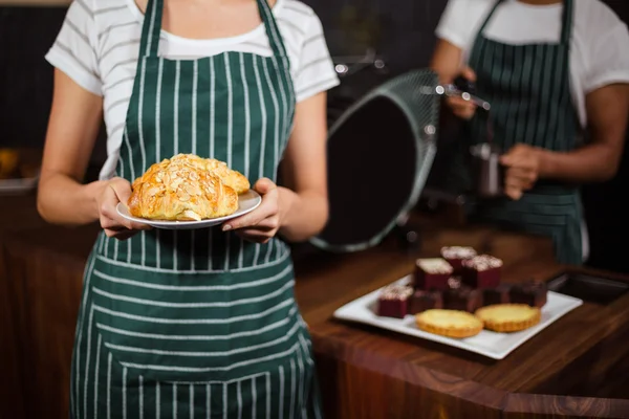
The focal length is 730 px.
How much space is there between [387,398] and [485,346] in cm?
19

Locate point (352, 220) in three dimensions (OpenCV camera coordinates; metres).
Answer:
(0.09, 0.03, 1.67)

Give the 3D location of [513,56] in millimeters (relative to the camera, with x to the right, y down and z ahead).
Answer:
(548, -424, 2021)

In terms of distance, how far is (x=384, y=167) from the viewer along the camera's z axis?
5.52 feet

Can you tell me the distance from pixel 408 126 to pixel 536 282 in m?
0.46

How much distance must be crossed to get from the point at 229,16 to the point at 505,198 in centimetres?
108

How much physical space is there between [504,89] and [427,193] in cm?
36

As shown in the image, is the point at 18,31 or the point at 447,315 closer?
the point at 447,315

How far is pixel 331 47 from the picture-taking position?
9.95 feet

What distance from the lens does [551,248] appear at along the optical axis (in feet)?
6.01

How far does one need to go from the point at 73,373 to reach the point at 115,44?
573mm

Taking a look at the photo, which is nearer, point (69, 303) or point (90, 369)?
point (90, 369)

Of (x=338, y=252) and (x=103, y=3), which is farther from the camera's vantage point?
(x=338, y=252)

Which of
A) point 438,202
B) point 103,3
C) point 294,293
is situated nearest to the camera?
point 103,3

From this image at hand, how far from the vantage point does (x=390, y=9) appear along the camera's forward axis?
2834 mm

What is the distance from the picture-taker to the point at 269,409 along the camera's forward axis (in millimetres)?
1263

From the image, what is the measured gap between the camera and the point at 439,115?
1.90 meters

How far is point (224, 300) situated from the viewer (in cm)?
121

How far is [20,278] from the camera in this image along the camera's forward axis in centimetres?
190

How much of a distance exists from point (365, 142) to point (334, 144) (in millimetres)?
80

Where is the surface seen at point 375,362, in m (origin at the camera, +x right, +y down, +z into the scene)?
(0.11, 0.26, 1.26)

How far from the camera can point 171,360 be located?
1.21m

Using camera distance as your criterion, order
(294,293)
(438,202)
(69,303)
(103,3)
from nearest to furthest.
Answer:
(103,3)
(294,293)
(69,303)
(438,202)
